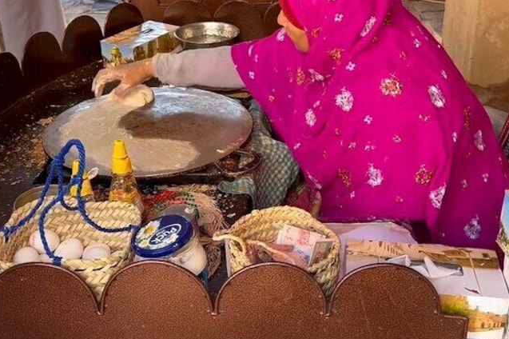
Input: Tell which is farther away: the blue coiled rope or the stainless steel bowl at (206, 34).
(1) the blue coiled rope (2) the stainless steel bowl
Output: 2
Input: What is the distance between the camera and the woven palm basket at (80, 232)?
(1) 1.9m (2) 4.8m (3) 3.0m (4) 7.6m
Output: 1
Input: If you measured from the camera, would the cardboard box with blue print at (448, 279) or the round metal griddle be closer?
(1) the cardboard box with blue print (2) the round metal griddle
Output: 1
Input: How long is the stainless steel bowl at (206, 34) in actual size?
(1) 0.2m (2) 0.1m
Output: 1
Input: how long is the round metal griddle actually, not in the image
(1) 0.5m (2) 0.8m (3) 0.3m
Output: 1
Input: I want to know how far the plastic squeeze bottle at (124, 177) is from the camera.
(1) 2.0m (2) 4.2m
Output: 1
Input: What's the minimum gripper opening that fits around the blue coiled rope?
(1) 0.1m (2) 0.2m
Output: 2
